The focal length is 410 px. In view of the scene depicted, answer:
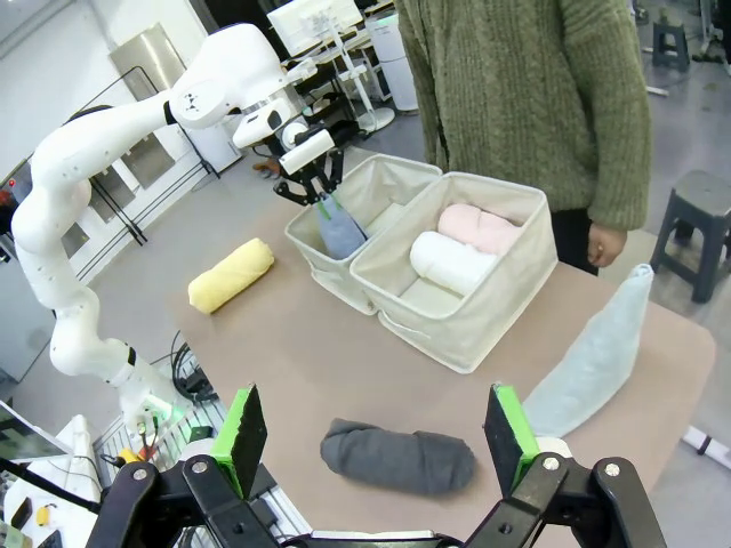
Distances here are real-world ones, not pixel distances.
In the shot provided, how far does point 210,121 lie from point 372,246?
1.066 ft

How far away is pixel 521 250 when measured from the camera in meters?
0.570

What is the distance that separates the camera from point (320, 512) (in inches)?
21.52

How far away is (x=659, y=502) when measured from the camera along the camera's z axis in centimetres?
95.9

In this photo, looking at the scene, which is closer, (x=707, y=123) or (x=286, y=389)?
(x=286, y=389)

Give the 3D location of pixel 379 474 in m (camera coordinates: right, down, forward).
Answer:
(0.017, 0.246, 0.498)

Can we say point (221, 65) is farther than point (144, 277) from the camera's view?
No

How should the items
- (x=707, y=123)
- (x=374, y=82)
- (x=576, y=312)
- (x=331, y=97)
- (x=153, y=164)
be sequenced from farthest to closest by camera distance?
(x=153, y=164) > (x=374, y=82) > (x=331, y=97) > (x=707, y=123) > (x=576, y=312)

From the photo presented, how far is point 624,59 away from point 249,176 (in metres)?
3.723

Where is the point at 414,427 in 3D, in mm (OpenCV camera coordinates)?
(71, 212, 586)

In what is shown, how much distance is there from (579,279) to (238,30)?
2.180 feet

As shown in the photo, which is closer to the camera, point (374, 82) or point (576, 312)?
point (576, 312)

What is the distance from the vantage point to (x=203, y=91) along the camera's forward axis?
0.509 meters

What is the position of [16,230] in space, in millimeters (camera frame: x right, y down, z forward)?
(-649, -101, 566)

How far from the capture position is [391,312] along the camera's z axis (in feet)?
2.046

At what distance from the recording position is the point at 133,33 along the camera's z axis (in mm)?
3253

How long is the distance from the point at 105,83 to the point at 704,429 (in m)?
5.173

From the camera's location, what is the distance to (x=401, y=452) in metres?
0.488

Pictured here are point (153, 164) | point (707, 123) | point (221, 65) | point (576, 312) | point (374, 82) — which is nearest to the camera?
point (221, 65)

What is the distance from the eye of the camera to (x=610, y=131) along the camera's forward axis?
1.672 feet

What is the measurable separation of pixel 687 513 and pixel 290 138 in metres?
1.518

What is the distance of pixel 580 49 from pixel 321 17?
281.1 cm

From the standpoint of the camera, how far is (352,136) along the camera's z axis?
3277 mm
